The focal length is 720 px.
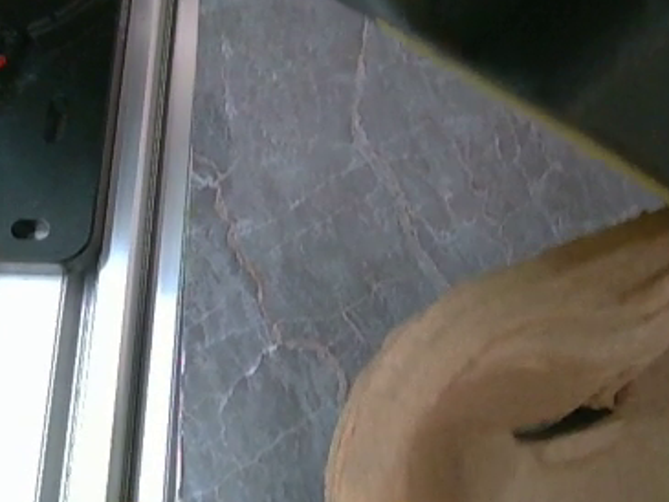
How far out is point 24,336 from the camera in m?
0.189

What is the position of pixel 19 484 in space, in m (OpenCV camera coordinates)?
(-0.081, 0.060, 0.175)

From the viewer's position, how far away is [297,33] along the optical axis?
228 millimetres

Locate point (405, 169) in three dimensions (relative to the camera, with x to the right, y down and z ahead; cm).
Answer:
(2.0, -2.4, 21.3)

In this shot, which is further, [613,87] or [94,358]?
[94,358]

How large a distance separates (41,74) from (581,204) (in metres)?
0.164

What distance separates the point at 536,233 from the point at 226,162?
0.091 metres

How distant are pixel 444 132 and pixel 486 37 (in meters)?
0.165

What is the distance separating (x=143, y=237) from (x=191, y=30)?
7.1cm

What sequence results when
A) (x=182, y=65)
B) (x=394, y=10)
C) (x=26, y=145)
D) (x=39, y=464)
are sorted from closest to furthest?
(x=394, y=10), (x=39, y=464), (x=26, y=145), (x=182, y=65)

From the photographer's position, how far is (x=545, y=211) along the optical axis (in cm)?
21.1

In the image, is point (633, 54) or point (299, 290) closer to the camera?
point (633, 54)

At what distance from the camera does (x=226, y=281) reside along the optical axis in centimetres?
19.8

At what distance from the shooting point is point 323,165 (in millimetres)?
212

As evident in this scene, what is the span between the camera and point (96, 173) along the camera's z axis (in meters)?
0.200

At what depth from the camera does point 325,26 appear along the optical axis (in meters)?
0.230

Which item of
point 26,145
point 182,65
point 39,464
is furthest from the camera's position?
point 182,65

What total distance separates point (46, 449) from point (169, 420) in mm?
33

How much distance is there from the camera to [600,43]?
2.11 inches

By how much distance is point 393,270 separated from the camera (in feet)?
0.662

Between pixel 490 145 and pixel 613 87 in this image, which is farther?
pixel 490 145

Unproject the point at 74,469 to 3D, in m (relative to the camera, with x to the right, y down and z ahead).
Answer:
(-0.067, 0.056, 0.177)

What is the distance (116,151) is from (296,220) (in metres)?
0.058
